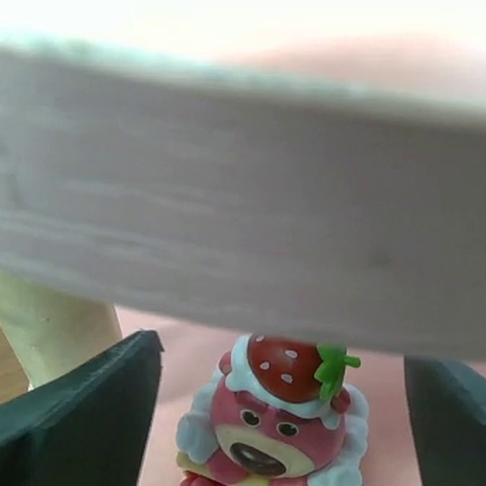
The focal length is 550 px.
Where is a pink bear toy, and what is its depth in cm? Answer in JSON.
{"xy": [276, 417], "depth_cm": 13.1}
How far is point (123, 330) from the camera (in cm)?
20.3
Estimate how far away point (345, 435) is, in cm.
15.0
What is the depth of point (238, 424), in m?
0.135
